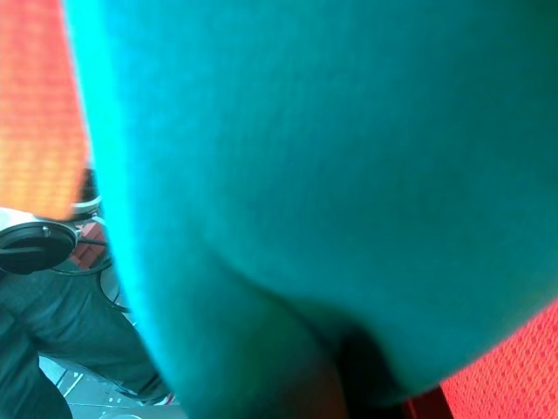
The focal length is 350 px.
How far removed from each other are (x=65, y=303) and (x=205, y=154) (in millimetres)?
685

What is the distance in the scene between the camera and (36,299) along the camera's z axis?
554 mm

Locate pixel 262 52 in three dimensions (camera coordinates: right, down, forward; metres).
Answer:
(-0.002, -0.021, 0.046)

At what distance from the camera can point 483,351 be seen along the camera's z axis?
0.207 ft

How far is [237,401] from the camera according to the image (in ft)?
0.183

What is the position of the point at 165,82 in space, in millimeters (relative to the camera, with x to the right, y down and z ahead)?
(-15, -18, 48)

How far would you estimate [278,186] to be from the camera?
0.049m

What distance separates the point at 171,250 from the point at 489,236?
4.8 cm

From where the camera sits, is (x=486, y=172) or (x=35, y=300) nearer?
(x=486, y=172)

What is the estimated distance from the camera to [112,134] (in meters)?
0.050

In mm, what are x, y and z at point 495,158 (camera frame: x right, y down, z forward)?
(31, -7, 48)

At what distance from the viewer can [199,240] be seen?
5.1 cm

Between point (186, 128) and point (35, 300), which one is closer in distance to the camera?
point (186, 128)

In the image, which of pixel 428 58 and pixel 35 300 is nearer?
pixel 428 58

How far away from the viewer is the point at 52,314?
1.922ft

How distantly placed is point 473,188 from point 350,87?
0.92 inches

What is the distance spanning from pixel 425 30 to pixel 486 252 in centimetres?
3.4

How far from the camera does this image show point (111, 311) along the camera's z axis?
27.68 inches

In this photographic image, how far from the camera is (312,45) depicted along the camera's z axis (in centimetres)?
4.3

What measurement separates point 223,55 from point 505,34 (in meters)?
0.036
